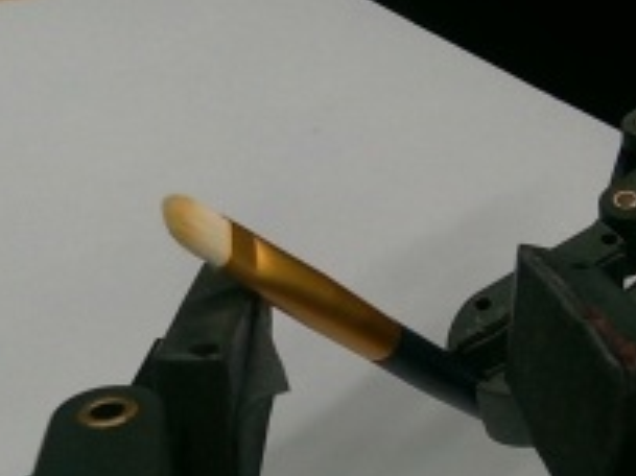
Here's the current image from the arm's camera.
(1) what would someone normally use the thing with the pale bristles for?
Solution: it's a brush, normally used for applying something like makeup or paint.
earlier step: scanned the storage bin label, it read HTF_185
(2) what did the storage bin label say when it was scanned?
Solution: HTF_185
(3) Looking at this photo, is the spot at (10, 29) or the spot at (170, 277) farther from where the picture was taken?
Solution: spot at (10, 29)
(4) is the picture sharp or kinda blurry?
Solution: it's a bit soft and grainy, with fairly dim lighting.
(5) What distance separates the brush at (289, 283) from the spot at (236, 67)? I need it in meters.
Solution: 0.345
(6) What's the difference between how far the spot at (214, 145) is and how far the brush at (289, 283) is from the camera? I need it in meters.
Solution: 0.255
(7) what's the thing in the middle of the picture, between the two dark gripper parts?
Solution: a brush with a gold ferrule
